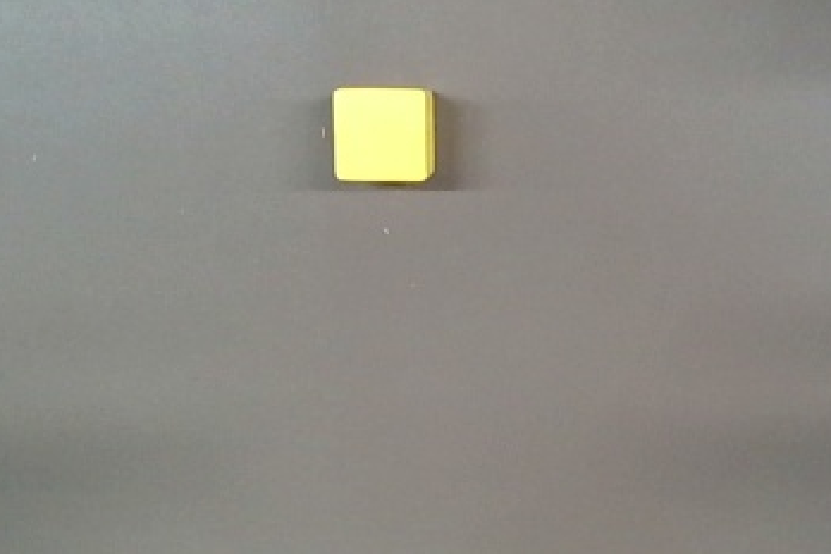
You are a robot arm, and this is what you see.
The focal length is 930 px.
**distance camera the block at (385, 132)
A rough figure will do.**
In this image, the depth of the block at (385, 132) is roughly 498 mm.

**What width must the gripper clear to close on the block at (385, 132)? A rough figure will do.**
To grasp the block at (385, 132), the gripper must open about 57 mm.

